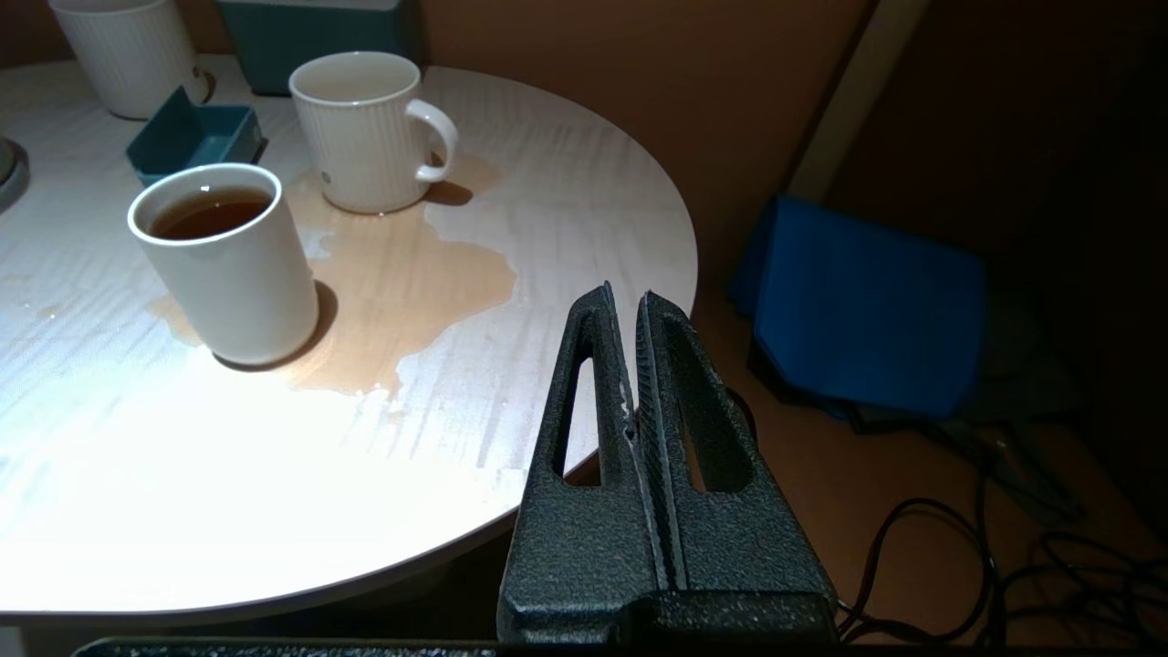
(1) Would the cup be on the right or left hand side of a person looking over the camera's shoulder?
Solution: left
(2) In which direction, right or left, would the cup travel across the frame if it were taken away from the middle?
Solution: left
(3) If rows were numbered upward starting from the bottom edge, which of the tea puddle or the cup would be in a lower-numbered row?
Solution: the tea puddle
(4) Which has less clearance from the photo's bottom edge, the cup or the tea puddle?
Solution: the tea puddle
